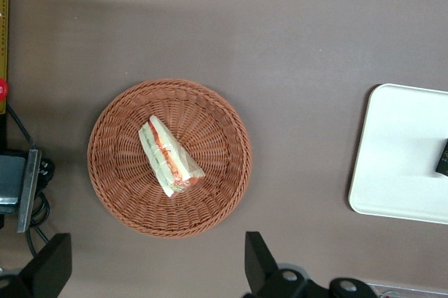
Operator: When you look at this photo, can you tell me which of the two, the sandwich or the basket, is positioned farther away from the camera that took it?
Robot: The basket.
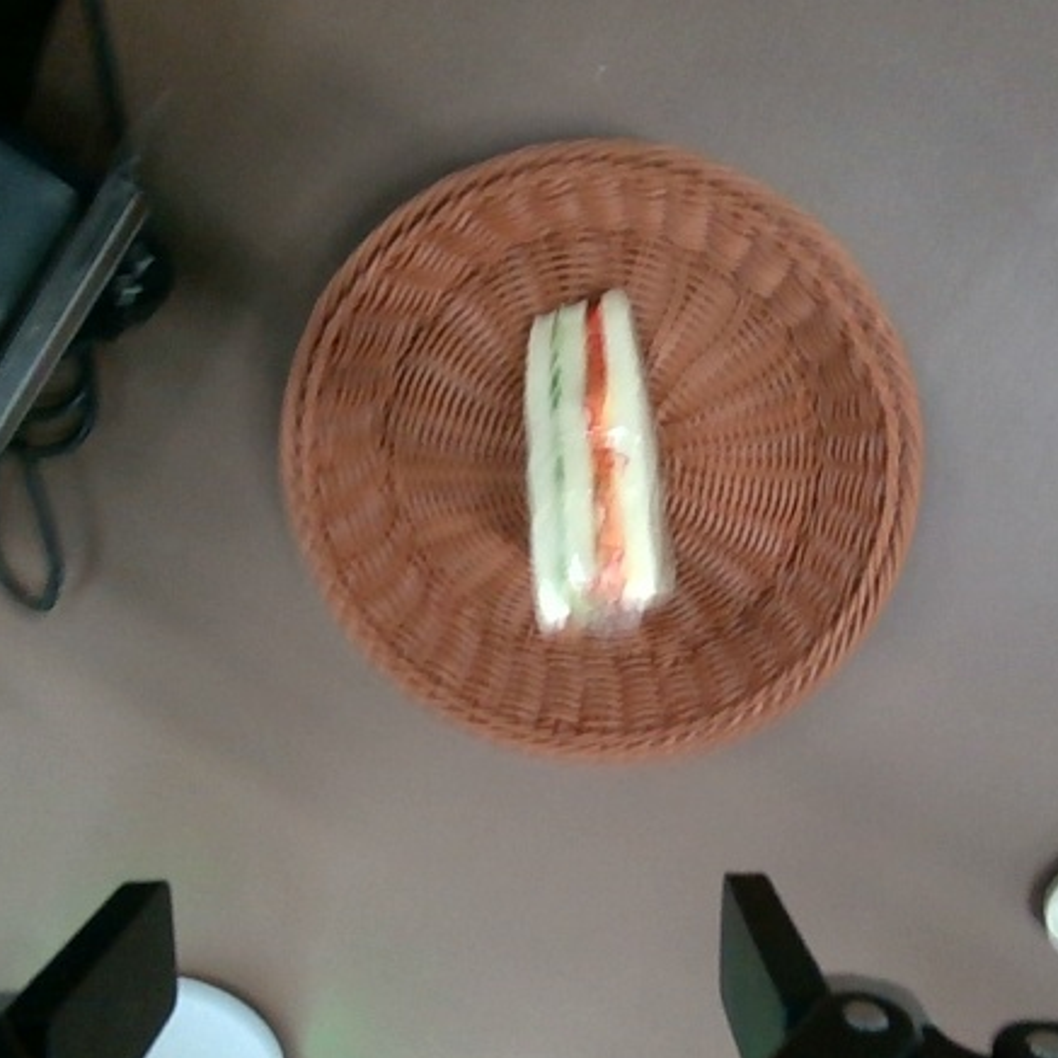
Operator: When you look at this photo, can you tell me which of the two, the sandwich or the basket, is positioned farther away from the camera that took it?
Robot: The basket.
